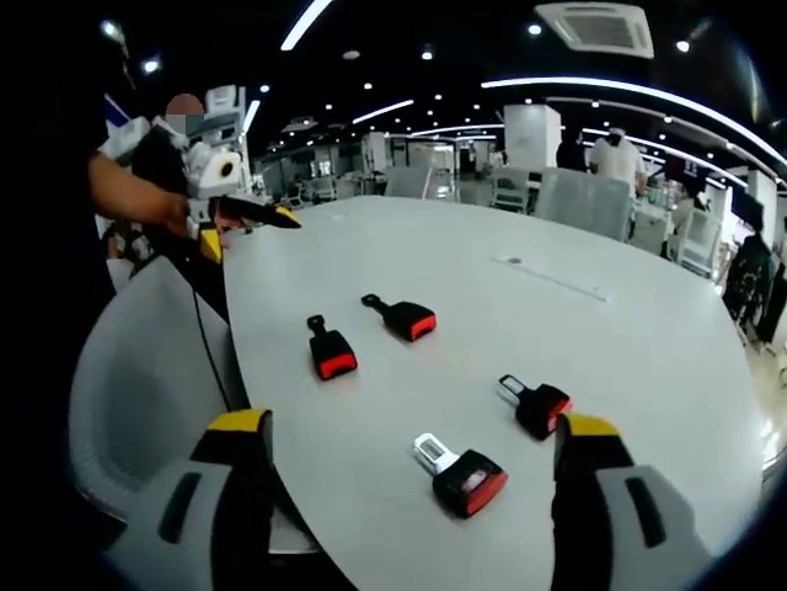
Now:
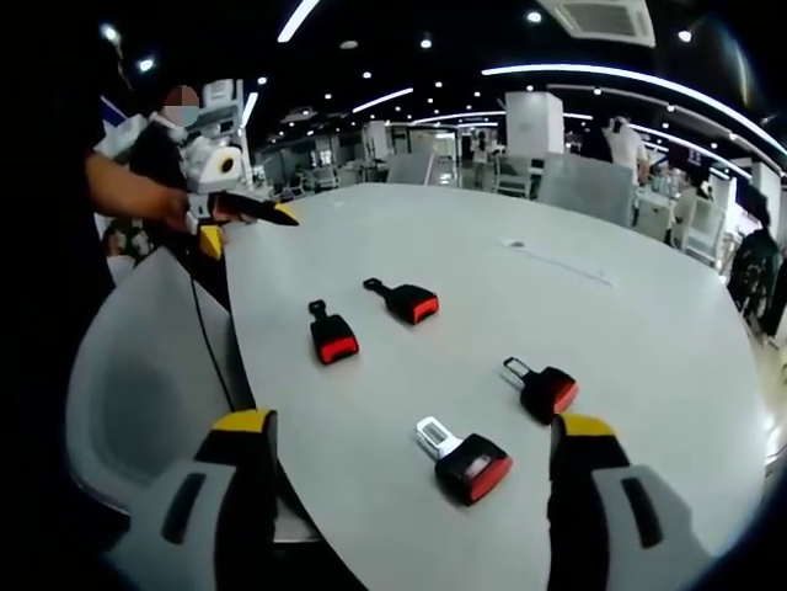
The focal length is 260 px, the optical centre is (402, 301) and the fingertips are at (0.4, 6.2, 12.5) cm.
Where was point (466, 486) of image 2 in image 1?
[463, 500]
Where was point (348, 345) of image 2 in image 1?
[347, 361]
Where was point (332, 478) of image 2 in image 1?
[330, 490]
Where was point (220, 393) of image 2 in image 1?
[221, 403]
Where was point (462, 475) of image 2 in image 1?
[458, 490]
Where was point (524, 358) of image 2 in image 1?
[519, 376]
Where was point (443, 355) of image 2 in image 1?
[440, 372]
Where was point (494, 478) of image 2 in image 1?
[490, 492]
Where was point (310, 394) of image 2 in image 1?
[309, 408]
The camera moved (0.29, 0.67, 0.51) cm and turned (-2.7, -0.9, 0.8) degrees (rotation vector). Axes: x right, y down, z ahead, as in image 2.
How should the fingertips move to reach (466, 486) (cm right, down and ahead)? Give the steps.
Match in image 1: (463, 500)
Lens distortion: too large to triangulate
Depth ≈ 14.6 cm
Right of the camera ≈ 4.6 cm
Down from the camera ≈ 13.2 cm
From the fingertips = (right, down, depth) - fingertips = (4.6, 13.2, 14.6) - (0.4, 6.2, 12.5) = (4.2, 7.0, 2.1) cm
Between the fingers? no
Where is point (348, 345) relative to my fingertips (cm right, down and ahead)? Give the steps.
Match in image 1: (347, 361)
Lens distortion: small
Corrected for the turn = (347, 361) rotated by (2.7, 0.9, -0.8) degrees = (353, 349)
Parallax in x = 353 - 348 = 5 px, too small to triangulate
Depth ≈ 30.1 cm
Right of the camera ≈ -6.4 cm
Down from the camera ≈ 5.2 cm
From the fingertips = (right, down, depth) - fingertips = (-6.4, 5.2, 30.1) - (0.4, 6.2, 12.5) = (-6.8, -1.0, 17.6) cm
Between the fingers? no
